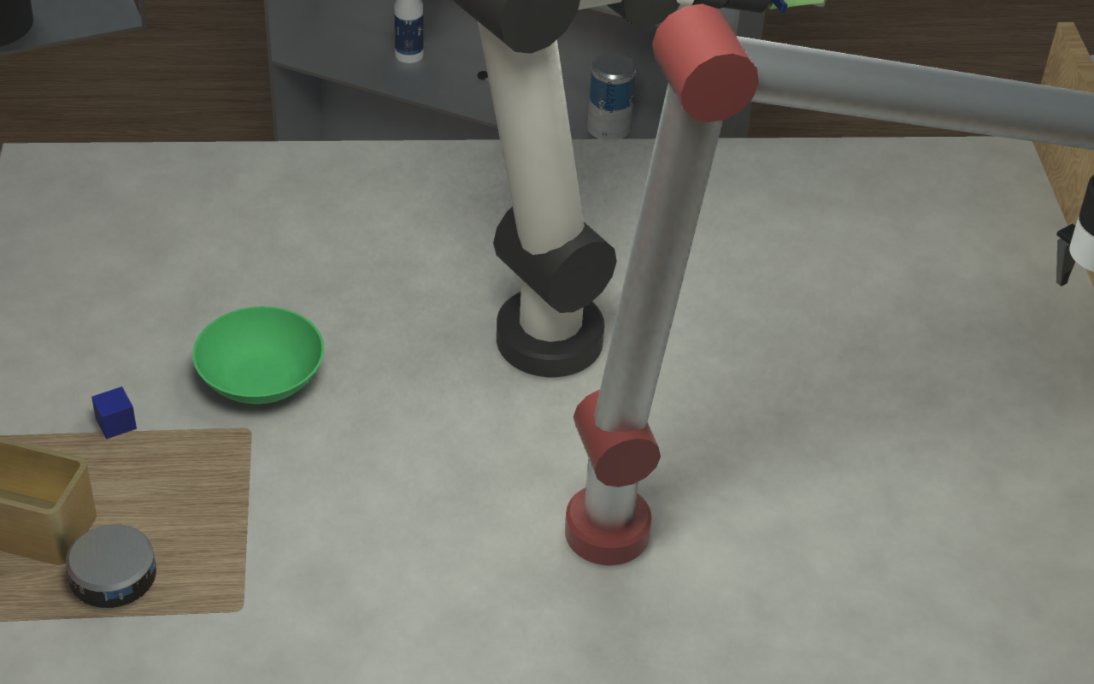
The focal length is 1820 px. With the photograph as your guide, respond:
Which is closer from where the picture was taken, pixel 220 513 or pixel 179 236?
pixel 220 513

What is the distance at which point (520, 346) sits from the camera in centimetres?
202.9

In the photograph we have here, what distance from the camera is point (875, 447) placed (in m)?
1.988

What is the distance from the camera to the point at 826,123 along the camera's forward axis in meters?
3.682

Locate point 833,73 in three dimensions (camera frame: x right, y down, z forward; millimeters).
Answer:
(239, -223, 1515)

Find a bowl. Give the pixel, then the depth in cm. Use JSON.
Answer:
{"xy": [258, 354], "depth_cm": 204.7}

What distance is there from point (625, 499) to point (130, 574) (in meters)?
0.490

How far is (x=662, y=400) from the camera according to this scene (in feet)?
6.649

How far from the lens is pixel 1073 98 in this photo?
1.629 m

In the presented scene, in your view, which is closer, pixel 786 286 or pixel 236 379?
pixel 236 379

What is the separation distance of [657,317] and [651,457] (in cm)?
17.7

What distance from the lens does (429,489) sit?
191.7 centimetres

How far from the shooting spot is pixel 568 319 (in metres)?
2.021

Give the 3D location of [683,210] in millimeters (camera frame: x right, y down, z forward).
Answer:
(117, -113, 1563)

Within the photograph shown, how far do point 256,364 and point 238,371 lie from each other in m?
0.023

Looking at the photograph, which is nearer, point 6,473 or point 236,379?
point 6,473

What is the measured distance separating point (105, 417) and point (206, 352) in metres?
0.142

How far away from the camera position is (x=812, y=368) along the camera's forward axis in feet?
6.801
